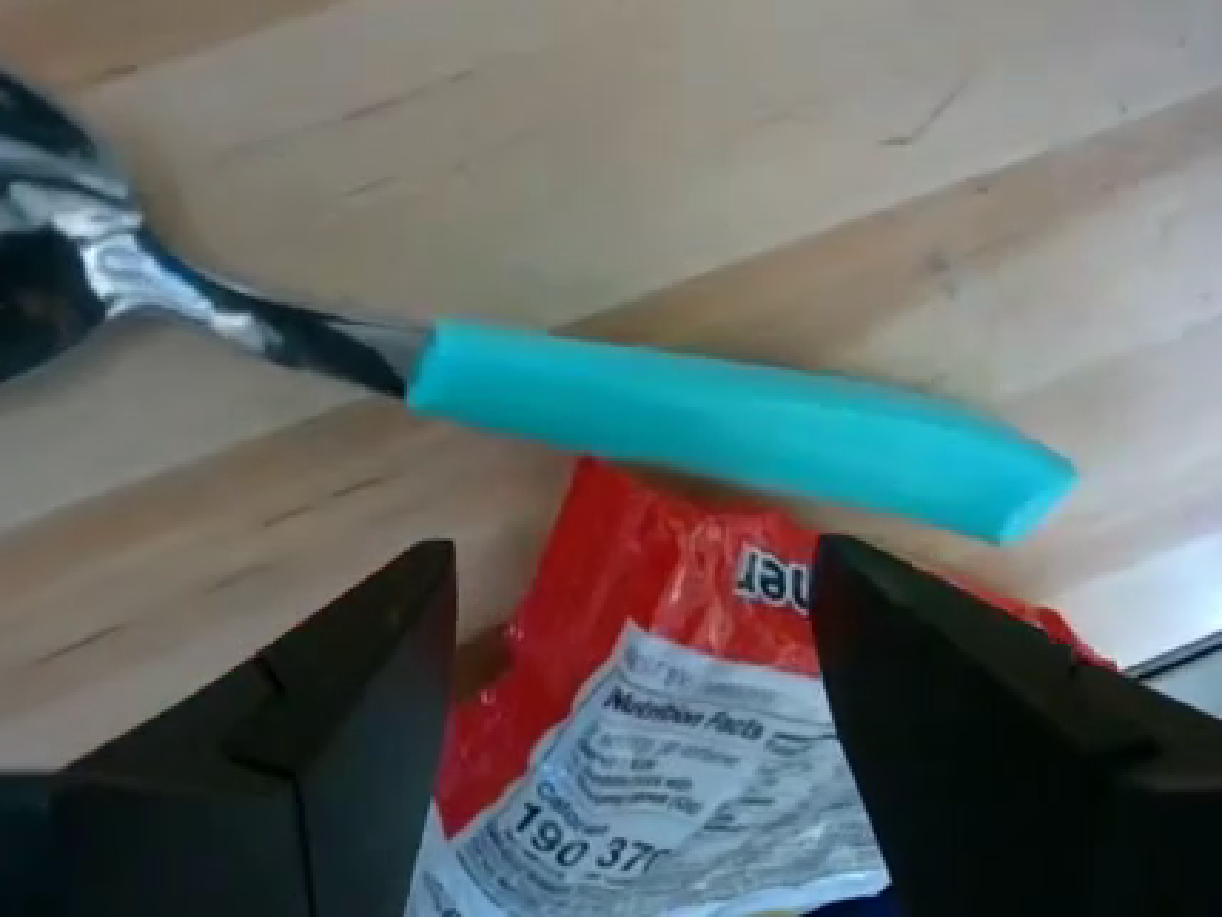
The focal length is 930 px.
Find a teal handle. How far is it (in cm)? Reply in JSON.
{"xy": [836, 437], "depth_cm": 11.3}
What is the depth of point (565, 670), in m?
0.12
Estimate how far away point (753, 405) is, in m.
0.11
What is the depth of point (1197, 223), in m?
0.13
